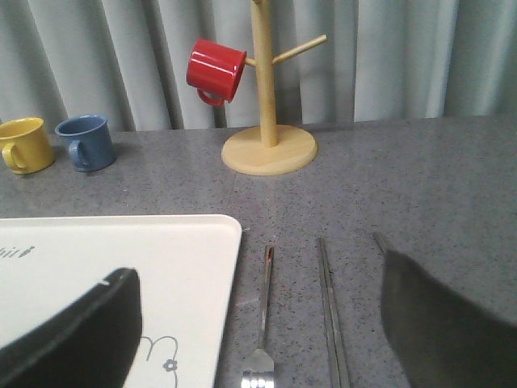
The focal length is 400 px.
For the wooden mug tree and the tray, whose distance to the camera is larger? Probably the wooden mug tree.
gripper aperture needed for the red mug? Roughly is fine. 7 cm
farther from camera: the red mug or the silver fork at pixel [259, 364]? The red mug, I'd say.
